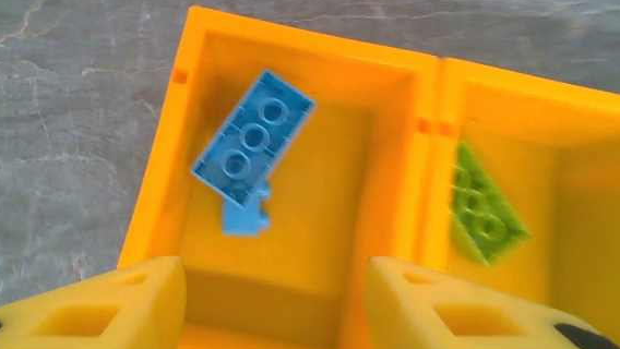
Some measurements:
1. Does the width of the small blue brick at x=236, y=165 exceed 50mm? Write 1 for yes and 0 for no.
0
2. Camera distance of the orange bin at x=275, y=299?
245mm
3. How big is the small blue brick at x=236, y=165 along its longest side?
63mm
